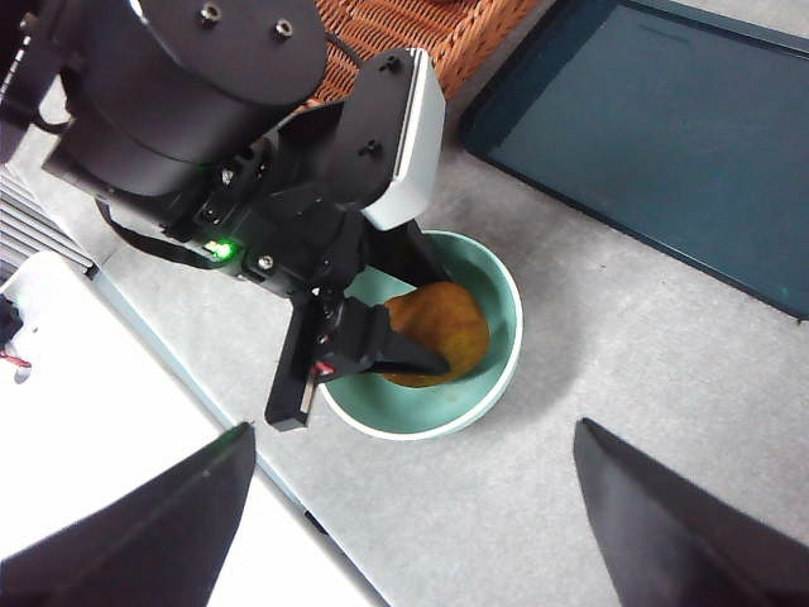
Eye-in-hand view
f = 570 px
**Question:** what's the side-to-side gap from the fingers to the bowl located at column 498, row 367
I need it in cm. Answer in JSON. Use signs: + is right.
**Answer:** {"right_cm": 4.6}

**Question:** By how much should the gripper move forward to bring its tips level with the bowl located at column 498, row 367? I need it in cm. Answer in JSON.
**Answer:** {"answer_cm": 17.5}

